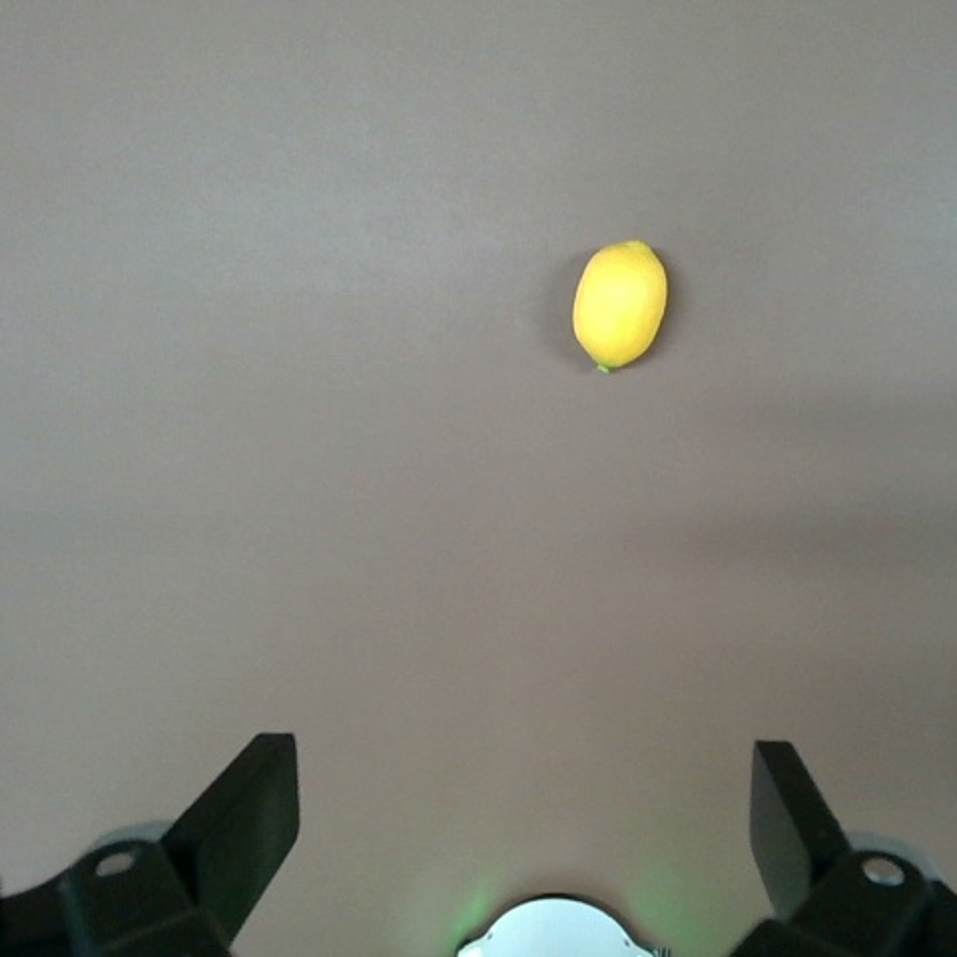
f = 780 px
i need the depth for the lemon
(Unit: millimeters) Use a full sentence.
In camera coordinates, the lemon has a depth of 519 mm.

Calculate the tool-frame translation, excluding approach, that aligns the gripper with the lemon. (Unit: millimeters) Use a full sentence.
The lateral and vertical move bringing the gripper in line with the lemon is 40 mm right and 151 mm up.

